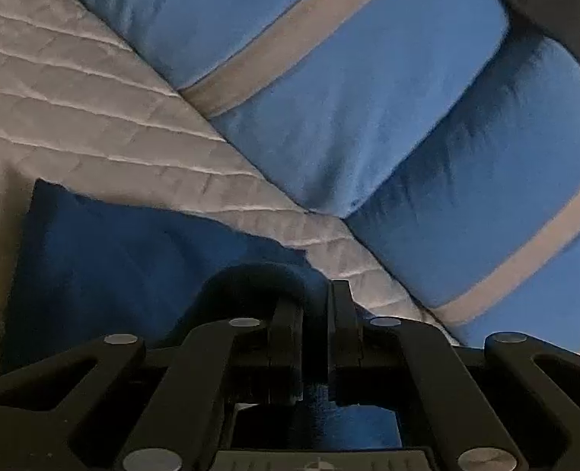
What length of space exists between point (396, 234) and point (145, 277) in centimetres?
32.6

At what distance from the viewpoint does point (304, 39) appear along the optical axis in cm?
45.4

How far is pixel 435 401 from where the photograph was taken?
2.97 inches

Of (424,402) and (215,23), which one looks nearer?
(424,402)

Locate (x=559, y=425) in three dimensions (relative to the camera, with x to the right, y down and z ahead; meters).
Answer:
(0.035, 0.026, 0.066)

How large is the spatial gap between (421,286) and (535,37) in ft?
0.980

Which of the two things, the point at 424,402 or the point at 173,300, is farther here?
the point at 173,300

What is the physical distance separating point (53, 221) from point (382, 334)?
24.8cm

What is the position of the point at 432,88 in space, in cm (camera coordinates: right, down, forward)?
(13.6, -13.9, 51.2)

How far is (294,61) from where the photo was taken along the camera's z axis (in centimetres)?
46.4

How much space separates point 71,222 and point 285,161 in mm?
259

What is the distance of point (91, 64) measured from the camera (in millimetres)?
428

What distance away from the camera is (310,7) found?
441mm

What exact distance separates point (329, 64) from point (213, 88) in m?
0.105

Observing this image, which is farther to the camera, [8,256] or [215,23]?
[215,23]

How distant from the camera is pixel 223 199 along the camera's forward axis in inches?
19.09

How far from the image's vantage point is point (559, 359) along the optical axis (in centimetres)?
8.5

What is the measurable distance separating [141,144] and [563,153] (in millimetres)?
426

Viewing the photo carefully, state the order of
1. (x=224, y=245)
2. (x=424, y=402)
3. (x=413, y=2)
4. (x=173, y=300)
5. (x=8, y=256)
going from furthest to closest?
(x=413, y=2), (x=224, y=245), (x=173, y=300), (x=8, y=256), (x=424, y=402)

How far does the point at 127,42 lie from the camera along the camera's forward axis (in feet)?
1.531

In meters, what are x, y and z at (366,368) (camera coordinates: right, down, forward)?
(0.013, 0.024, 0.096)

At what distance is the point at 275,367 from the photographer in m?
0.098

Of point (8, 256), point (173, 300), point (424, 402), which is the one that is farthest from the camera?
point (173, 300)
